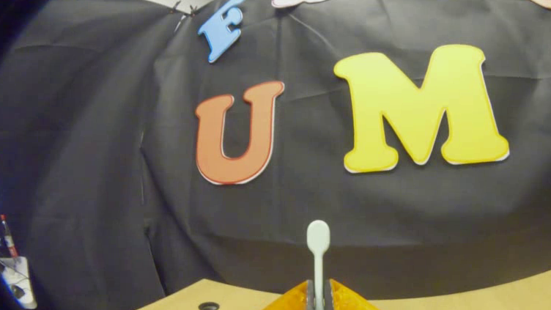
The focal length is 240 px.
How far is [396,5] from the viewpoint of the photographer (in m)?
0.49

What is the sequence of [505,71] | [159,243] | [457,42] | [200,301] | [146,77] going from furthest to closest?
1. [146,77]
2. [159,243]
3. [200,301]
4. [457,42]
5. [505,71]

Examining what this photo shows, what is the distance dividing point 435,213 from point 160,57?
1.25 meters

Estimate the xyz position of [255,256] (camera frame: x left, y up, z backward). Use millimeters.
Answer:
(62, -291, -555)

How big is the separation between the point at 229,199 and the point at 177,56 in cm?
76.7

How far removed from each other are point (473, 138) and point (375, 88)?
252 millimetres

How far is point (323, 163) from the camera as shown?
1.697 feet

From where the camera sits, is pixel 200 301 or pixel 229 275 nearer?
pixel 200 301

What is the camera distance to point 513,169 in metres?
0.29

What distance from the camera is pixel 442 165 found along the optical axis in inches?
15.16

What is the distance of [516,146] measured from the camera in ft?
0.95

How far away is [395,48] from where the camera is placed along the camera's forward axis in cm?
46.9

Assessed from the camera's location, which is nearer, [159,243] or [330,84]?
[330,84]

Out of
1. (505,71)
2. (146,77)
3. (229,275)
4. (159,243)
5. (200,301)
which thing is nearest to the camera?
(505,71)

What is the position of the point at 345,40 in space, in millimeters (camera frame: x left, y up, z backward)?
(-168, 353, -542)

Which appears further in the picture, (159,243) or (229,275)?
(159,243)

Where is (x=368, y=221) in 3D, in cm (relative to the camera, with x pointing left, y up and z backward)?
(-19.0, -15.5, -43.7)

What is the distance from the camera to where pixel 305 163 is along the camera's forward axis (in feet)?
1.76

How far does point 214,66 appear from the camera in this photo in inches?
31.17

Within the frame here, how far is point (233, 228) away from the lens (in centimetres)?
59.6

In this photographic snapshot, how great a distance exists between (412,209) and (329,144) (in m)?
0.24

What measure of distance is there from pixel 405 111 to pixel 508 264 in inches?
18.60

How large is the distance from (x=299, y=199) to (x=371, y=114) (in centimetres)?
27.2
